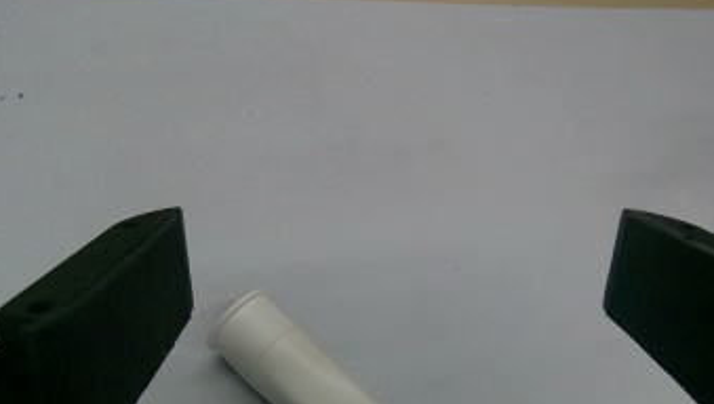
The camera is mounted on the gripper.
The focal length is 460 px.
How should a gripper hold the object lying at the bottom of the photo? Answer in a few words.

Gently, across its narrow sides

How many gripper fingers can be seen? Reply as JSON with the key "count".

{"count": 2}

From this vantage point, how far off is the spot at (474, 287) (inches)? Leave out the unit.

8.0

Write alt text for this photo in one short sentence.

A white tube lies on a pale surface, with a dark gripper finger on either side of the view.

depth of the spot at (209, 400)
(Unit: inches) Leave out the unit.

6.1

